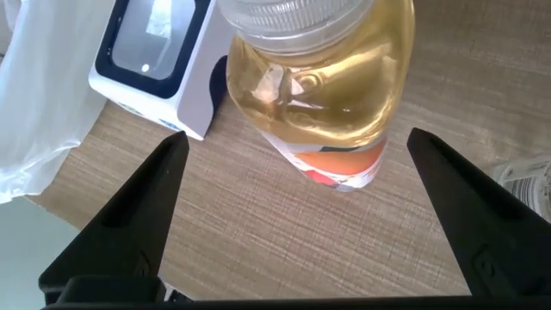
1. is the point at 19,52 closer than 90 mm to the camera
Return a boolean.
false
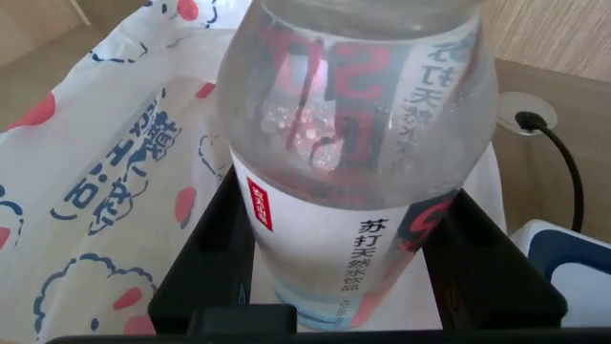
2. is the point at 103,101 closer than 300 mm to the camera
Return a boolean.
true
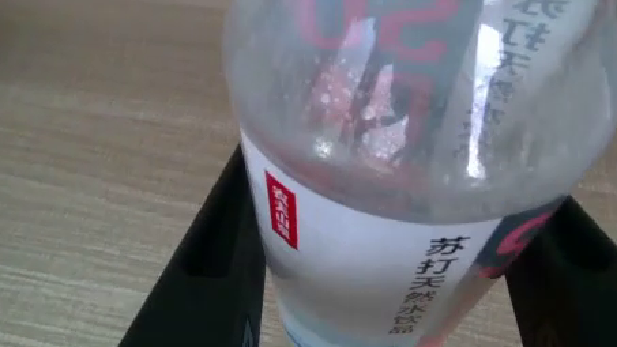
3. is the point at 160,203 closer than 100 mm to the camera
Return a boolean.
false
